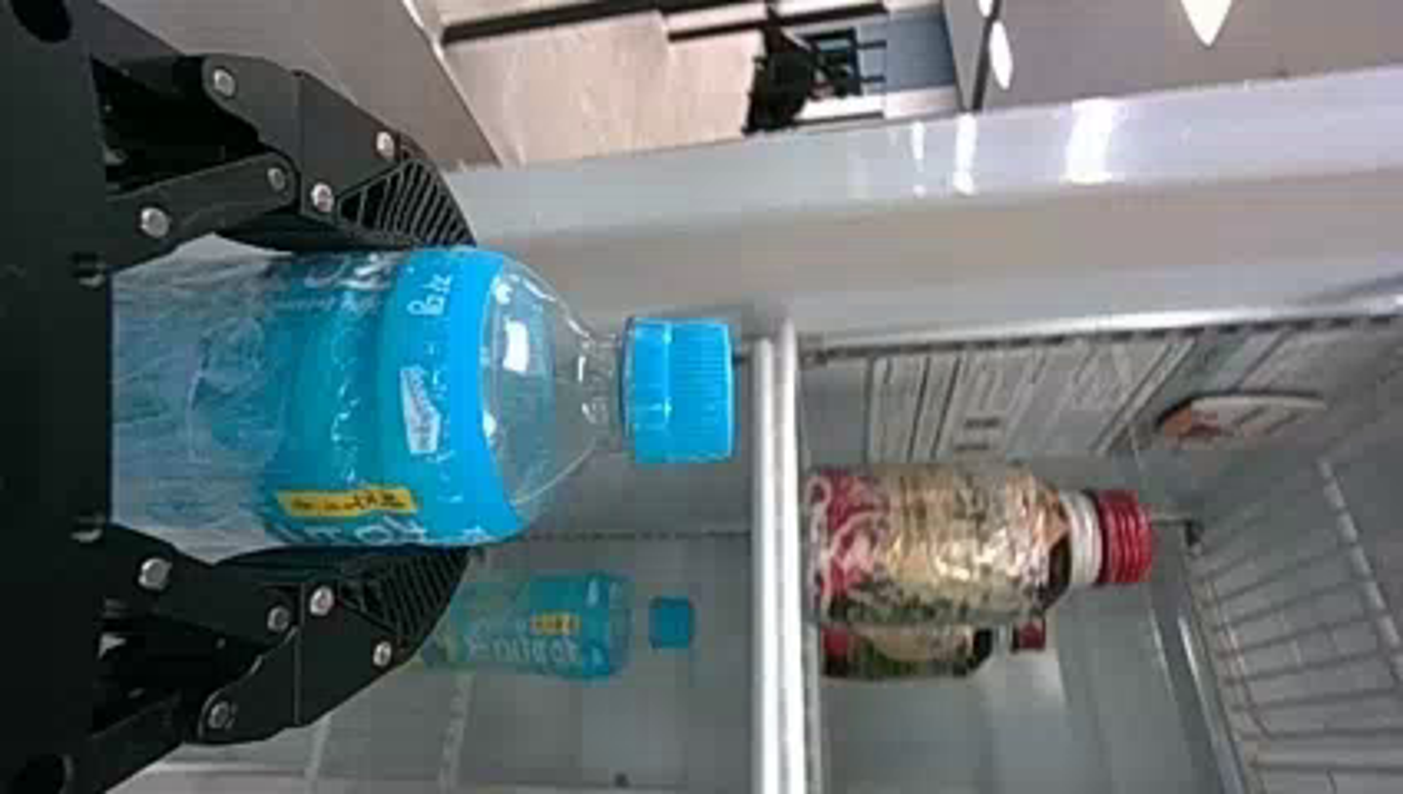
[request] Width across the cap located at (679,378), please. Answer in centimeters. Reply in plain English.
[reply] The physical width of the cap located at (679,378) comes out to 2.3 centimeters.
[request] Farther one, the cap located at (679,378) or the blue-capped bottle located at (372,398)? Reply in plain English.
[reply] When the cap located at (679,378) and the blue-capped bottle located at (372,398) are compared by camera distance, the farther is the cap.
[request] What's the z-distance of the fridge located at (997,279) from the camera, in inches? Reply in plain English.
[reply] From where the picture was taken, the fridge located at (997,279) is about 11.1 inches away.
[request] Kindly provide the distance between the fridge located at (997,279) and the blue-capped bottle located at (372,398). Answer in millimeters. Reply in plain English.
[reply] The straight-line distance between the fridge located at (997,279) and the blue-capped bottle located at (372,398) is 234 millimeters.
